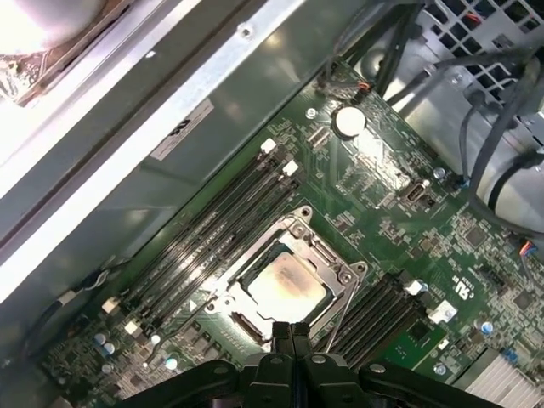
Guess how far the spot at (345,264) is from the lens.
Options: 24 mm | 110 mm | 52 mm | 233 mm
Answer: 233 mm
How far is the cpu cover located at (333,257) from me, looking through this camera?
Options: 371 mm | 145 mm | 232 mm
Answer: 232 mm
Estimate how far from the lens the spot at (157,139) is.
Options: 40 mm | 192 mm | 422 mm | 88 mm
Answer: 88 mm
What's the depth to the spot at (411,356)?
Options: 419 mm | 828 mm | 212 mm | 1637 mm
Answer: 212 mm
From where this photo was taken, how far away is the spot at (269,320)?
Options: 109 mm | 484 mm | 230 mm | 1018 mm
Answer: 230 mm
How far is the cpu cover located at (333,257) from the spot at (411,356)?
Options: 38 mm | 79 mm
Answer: 79 mm
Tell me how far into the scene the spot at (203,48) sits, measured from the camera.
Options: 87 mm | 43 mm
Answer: 87 mm
